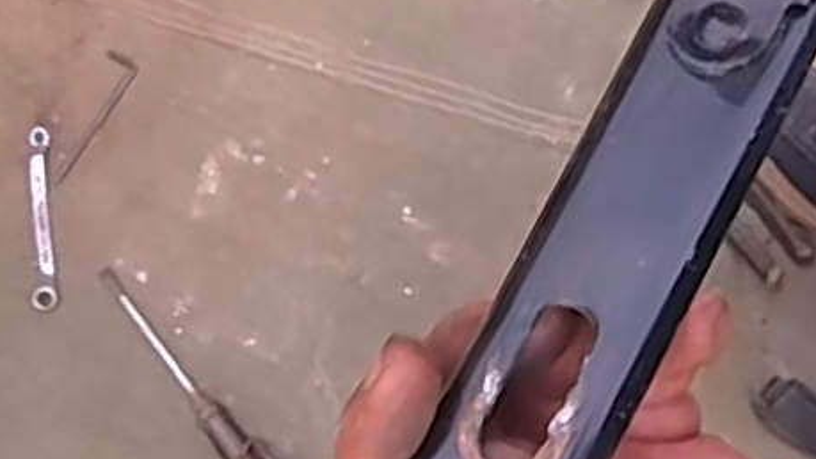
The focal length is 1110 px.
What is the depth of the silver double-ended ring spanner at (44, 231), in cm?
81.9
